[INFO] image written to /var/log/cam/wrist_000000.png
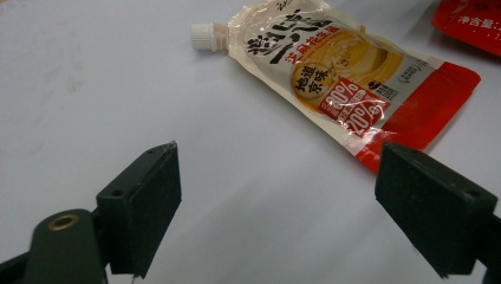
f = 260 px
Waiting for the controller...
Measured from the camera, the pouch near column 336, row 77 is 0.147 meters away.
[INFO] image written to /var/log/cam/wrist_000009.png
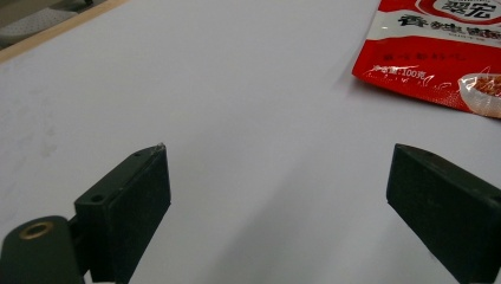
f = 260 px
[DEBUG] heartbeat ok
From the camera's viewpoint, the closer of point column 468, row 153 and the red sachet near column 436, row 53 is point column 468, row 153.
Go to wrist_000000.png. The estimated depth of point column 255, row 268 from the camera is 0.118 meters.
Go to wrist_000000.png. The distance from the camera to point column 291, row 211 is 0.130 meters.
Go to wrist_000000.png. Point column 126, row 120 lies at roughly 0.172 meters from the camera.
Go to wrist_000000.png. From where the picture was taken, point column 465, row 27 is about 0.159 meters away.
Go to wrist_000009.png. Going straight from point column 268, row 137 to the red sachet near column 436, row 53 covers 0.146 meters.
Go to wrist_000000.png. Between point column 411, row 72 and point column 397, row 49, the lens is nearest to point column 411, row 72.
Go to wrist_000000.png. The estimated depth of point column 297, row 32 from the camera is 0.175 meters.
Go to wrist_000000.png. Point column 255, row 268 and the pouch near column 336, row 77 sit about 0.110 meters from each other.
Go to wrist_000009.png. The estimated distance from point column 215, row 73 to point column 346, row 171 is 0.147 meters.
